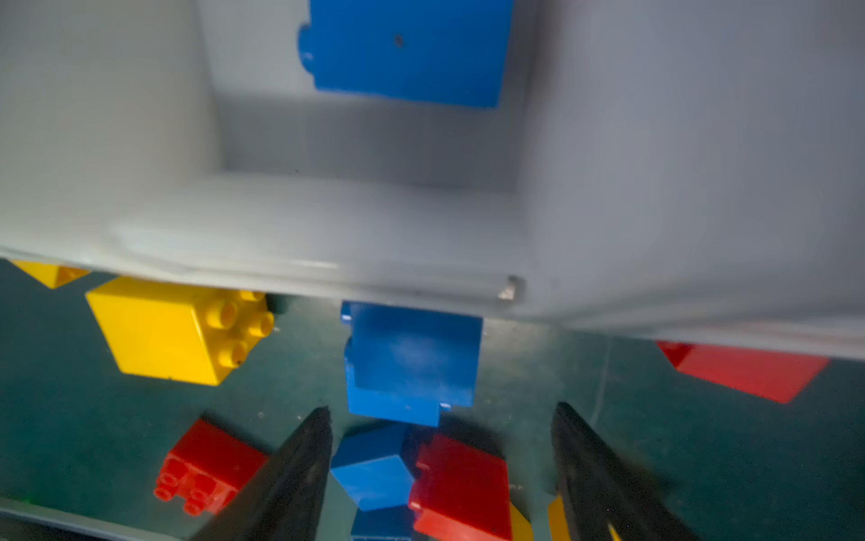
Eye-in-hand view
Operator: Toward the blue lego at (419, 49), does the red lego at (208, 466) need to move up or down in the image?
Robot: up
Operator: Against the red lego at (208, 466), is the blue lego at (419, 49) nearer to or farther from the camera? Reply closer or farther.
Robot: closer
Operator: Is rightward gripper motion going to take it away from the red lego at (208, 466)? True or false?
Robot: true
